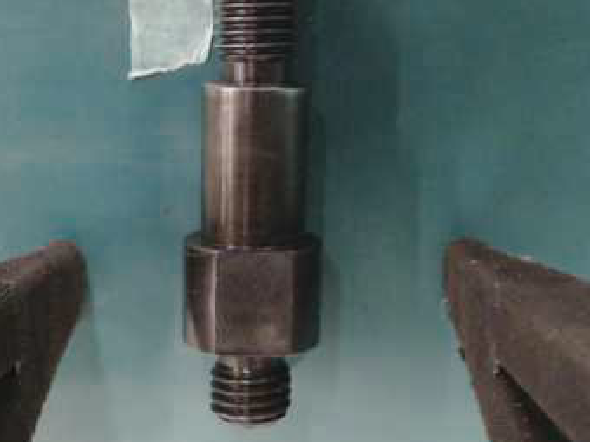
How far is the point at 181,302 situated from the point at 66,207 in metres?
0.022

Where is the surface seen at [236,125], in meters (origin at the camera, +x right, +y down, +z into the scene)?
(-0.008, -0.013, 0.152)

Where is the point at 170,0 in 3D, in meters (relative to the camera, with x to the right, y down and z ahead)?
(-0.018, -0.031, 0.159)

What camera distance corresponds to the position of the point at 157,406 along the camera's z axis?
0.174 metres

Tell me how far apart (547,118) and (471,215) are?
1.8 cm

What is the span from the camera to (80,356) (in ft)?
0.563

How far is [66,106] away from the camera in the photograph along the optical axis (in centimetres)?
16.2

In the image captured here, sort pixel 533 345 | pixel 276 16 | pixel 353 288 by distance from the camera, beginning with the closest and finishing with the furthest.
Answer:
pixel 533 345
pixel 276 16
pixel 353 288

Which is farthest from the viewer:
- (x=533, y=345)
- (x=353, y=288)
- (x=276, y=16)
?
(x=353, y=288)

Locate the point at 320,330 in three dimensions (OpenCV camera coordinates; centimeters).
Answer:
(0.4, 1.7, 17.3)

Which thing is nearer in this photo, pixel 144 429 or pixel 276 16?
pixel 276 16

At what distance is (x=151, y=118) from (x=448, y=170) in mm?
44

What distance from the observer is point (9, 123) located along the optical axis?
0.162 metres

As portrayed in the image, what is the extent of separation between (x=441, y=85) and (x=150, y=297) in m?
0.054

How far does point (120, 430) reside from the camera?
17.5cm

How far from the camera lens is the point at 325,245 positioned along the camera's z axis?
0.170 m

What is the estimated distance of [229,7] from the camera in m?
0.152

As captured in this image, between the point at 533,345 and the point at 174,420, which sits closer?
the point at 533,345

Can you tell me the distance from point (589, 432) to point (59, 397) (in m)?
0.095

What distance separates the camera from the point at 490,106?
0.166 meters

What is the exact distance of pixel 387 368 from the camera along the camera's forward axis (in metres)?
0.175

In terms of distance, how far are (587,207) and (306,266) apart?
0.149 ft

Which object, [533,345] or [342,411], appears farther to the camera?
[342,411]
